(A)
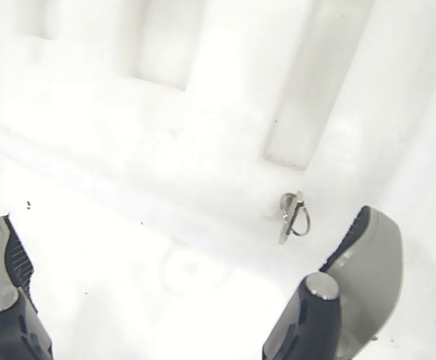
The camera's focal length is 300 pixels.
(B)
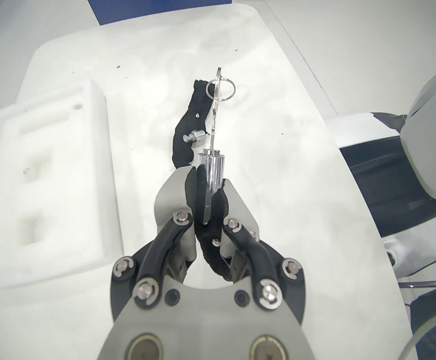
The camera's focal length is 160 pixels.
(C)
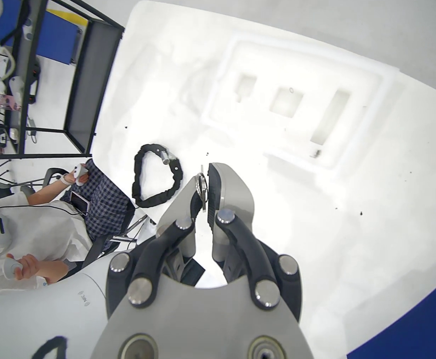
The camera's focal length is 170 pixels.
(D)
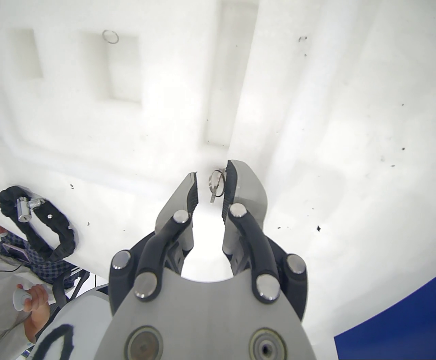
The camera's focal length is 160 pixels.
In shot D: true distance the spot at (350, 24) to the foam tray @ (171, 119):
5 inches
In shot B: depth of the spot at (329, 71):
45 inches
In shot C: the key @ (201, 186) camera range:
4 inches
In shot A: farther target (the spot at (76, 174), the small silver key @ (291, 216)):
The spot at (76, 174)
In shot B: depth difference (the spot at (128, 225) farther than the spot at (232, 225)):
5 inches
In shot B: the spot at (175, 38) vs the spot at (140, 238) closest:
The spot at (140, 238)
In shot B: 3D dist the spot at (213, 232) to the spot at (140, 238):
6 inches
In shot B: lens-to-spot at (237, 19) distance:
15 inches
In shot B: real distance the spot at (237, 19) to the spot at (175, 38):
7 inches
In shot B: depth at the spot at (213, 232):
4 inches
